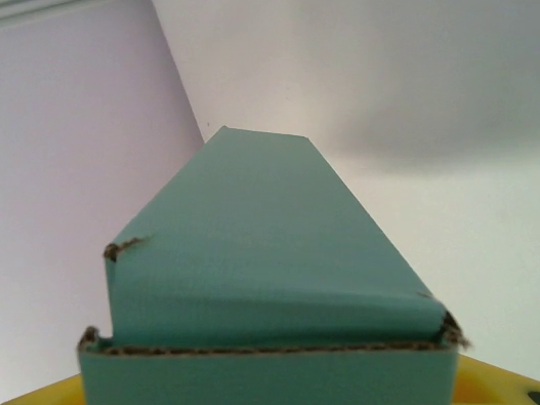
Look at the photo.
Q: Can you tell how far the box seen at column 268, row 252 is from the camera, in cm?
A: 5.8 cm.
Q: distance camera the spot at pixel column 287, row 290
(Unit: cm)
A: 5.0 cm.
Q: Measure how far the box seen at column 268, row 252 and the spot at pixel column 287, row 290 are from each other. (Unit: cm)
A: 0.9 cm.
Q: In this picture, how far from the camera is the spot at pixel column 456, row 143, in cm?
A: 16.6 cm.
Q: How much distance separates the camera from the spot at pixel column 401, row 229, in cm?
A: 22.9 cm.
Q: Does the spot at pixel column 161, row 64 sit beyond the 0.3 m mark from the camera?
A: Yes.
